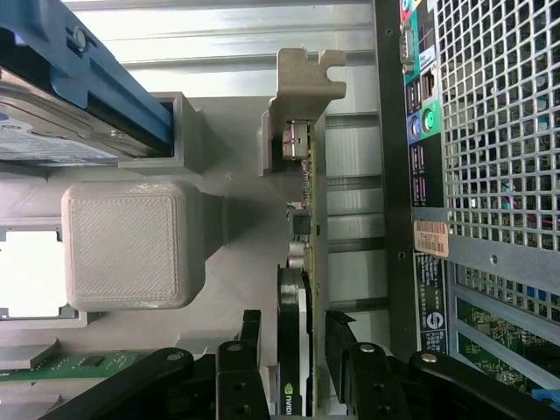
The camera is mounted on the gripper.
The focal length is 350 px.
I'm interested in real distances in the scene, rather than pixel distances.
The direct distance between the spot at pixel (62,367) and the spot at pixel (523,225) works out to 23.7cm.
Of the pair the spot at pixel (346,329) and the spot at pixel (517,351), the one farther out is the spot at pixel (517,351).
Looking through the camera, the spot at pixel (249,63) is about 21.9cm away.
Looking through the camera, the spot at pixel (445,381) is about 8.8cm away.
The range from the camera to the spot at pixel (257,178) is 21.6cm.
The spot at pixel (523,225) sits 11.8cm from the camera.
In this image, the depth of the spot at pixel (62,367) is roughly 19.5cm.
